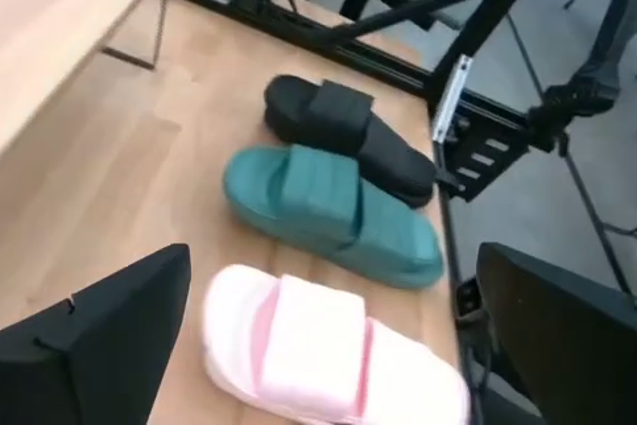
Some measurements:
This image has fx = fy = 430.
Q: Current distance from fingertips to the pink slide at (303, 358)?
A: 23.0 cm
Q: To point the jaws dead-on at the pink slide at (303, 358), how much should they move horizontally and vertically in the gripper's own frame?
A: left by 0.8 cm / down by 16.8 cm
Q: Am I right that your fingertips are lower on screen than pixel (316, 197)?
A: yes
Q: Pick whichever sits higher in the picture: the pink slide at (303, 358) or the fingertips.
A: the fingertips
